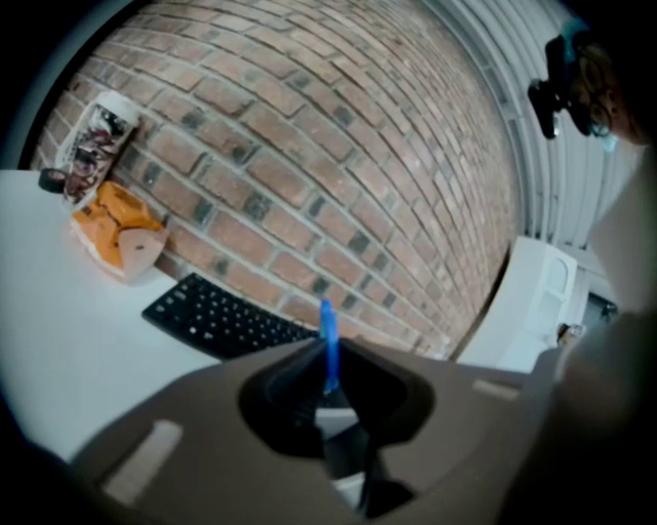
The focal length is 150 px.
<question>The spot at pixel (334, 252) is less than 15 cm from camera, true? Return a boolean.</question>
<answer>False</answer>
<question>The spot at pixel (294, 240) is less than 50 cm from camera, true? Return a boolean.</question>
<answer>True</answer>
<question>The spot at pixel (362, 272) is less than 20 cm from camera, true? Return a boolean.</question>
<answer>False</answer>
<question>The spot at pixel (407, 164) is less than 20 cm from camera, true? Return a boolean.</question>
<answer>False</answer>
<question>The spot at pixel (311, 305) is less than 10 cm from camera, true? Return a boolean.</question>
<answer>False</answer>
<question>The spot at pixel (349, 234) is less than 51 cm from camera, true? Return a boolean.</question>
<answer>True</answer>
